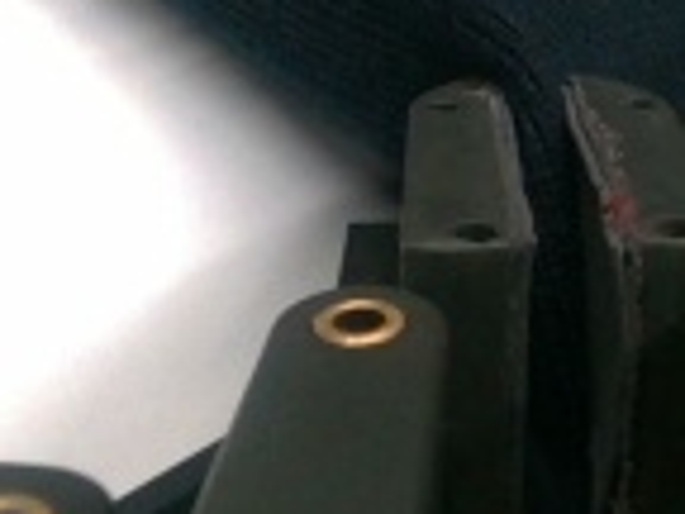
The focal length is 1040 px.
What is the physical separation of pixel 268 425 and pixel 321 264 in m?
0.069

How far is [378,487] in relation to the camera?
6.3 cm

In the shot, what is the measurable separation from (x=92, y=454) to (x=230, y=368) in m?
0.020

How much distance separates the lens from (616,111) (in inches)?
4.36

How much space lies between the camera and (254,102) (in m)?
0.146

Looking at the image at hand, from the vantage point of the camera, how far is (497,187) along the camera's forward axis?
9.5cm

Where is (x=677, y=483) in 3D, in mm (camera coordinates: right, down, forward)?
(31, 21, 91)

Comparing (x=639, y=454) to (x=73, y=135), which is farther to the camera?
(x=73, y=135)

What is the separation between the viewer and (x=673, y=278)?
8.6 cm

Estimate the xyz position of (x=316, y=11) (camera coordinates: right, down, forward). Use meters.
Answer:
(-0.003, -0.032, 0.135)

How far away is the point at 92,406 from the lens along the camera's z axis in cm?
13.4

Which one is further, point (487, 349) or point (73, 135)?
point (73, 135)

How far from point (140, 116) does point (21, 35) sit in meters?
0.021

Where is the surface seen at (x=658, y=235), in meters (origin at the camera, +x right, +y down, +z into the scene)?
(0.027, -0.002, 0.086)

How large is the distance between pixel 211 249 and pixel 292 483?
80mm

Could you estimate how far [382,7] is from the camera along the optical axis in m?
0.131

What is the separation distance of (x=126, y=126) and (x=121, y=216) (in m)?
0.013

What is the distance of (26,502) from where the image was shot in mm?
68

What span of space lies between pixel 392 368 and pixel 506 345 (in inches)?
0.69

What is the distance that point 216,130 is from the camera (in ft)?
0.469

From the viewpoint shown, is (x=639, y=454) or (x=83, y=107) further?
(x=83, y=107)
